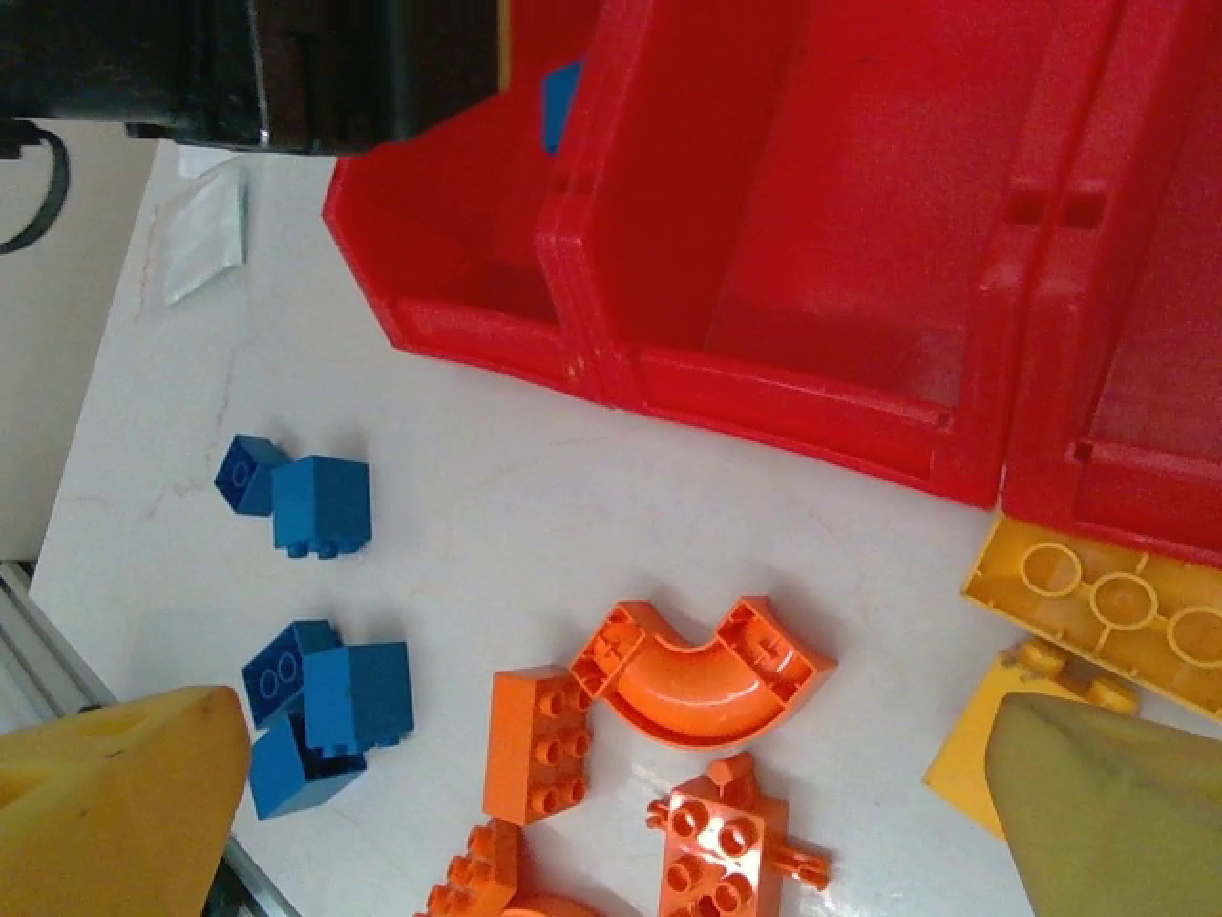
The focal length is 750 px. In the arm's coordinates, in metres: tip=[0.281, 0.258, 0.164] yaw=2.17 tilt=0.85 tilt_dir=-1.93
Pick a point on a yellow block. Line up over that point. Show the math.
Yellow block: at (1098, 602)
Spot straight below the gripper: (900, 658)
Error right in the picture ≈ 0.051 m
Error up in the picture ≈ 0.016 m
Picture right, in the arm's axes = (cos(yaw), sin(yaw)) = (cos(2.17), sin(2.17)) = (-0.564, 0.826)
Picture up, in the arm's axes = (-sin(yaw), cos(yaw)) = (-0.826, -0.564)
Move = error right × picture right + error up × picture up = 0.051 × (-0.564, 0.826) + 0.016 × (-0.826, -0.564) = (-0.042, 0.033) m
Target = tip + move = (0.281, 0.258) + (-0.042, 0.033) = (0.239, 0.291) m
Distance to move = √((-0.042)² + 0.033²) = 0.053 m
Already lined up (within 0.02 m)? 0.053 ≥ 0.02, so no
